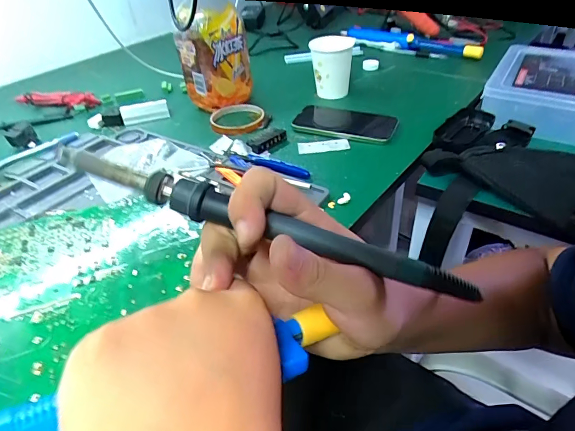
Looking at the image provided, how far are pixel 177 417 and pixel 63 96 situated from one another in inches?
29.14

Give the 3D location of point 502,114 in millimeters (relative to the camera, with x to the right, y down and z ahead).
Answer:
(306, -143, 542)

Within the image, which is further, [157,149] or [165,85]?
[165,85]

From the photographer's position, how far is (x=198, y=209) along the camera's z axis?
209 millimetres

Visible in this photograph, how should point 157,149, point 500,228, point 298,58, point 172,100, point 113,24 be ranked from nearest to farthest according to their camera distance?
point 500,228 < point 157,149 < point 172,100 < point 298,58 < point 113,24

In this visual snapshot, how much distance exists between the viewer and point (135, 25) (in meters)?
0.975

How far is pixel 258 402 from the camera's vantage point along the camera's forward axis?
0.150m

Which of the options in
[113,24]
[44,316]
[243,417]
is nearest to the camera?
[243,417]

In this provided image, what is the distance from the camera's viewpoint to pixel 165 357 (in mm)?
145

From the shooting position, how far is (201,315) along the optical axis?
0.507ft

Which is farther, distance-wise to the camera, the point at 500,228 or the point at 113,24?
the point at 113,24

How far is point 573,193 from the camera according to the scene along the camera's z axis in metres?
0.416

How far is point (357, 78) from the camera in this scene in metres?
0.690

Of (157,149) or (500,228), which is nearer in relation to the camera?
(500,228)

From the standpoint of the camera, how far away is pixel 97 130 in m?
0.639

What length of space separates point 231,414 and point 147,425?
0.028 m

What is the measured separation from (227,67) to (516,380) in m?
0.574

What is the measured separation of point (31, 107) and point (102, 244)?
533 millimetres

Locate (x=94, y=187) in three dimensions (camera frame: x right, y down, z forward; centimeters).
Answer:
(-23.3, -3.4, 49.7)

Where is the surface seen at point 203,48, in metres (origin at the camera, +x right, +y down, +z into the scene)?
(-0.121, -0.244, 0.588)

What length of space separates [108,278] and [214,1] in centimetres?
44.4

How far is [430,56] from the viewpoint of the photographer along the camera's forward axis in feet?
2.574

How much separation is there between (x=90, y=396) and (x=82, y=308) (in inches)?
7.33
